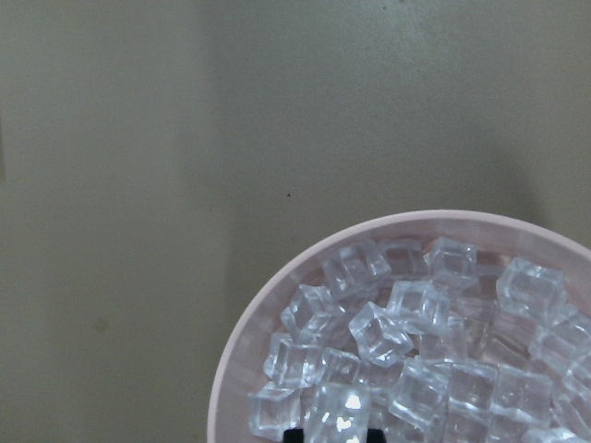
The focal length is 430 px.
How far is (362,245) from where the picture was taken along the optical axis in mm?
202

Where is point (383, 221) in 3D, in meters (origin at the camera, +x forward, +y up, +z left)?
(0.175, -0.001, -0.036)

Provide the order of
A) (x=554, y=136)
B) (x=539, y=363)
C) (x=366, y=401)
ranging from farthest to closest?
1. (x=554, y=136)
2. (x=539, y=363)
3. (x=366, y=401)

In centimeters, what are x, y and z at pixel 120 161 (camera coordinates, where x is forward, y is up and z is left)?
(29.8, 4.1, 12.3)

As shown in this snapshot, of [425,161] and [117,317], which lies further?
[117,317]

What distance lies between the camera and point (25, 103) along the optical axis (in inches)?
12.17

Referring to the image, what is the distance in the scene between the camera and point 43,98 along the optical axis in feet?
1.006

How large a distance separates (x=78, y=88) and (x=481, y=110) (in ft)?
0.890

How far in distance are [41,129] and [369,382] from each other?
0.282 metres

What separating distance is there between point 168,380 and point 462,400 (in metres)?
0.191

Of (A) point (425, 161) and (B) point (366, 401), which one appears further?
(A) point (425, 161)

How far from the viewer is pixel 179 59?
0.290 metres

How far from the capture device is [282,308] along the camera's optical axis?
0.218m

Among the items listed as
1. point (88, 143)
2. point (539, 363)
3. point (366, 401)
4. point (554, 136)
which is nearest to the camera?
point (366, 401)

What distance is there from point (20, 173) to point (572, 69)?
37.4cm

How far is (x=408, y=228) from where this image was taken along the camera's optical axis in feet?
0.619

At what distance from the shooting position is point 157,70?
29.2cm

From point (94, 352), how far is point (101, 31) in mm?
227

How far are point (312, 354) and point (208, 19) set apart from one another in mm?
225

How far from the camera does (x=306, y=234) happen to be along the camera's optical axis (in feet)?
0.923

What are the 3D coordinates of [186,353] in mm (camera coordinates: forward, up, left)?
(295, -92, 76)

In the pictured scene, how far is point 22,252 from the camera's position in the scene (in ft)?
1.026

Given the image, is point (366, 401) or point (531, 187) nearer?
point (366, 401)
